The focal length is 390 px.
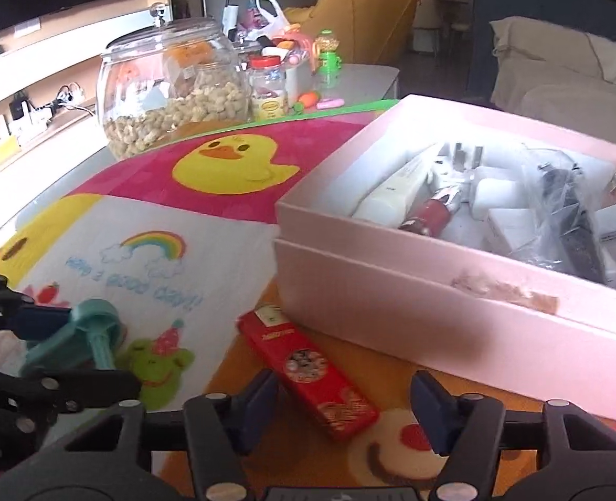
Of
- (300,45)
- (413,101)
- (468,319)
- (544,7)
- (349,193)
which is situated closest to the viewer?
(468,319)

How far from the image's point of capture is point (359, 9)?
1.64m

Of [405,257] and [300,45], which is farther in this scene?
[300,45]

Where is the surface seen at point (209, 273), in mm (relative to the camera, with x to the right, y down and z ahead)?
(-60, 13, 233)

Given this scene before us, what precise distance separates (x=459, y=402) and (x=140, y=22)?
2.71 m

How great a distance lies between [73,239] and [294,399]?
22.9 cm

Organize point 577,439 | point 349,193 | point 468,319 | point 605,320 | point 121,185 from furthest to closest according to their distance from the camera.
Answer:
point 121,185, point 349,193, point 468,319, point 605,320, point 577,439

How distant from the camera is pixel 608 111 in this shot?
814 mm

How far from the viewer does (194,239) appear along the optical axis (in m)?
0.26

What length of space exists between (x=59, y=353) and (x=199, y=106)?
1.676 ft

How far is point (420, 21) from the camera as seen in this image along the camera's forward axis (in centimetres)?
308.1

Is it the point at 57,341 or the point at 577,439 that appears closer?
the point at 577,439

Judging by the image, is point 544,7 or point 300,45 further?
point 544,7

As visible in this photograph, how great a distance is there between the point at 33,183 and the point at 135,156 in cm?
178.7

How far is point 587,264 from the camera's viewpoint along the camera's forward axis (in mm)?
164

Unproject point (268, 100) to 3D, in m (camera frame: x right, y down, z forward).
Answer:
(-0.085, -0.312, 0.772)

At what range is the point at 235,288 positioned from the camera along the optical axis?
221 mm

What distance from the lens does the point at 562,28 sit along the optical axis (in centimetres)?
136.5

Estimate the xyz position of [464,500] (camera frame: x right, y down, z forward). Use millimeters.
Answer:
(23, 38, 47)

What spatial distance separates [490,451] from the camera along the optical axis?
61mm

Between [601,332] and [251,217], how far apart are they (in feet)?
0.76

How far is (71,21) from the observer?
5.415ft

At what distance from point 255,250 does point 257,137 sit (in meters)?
0.19
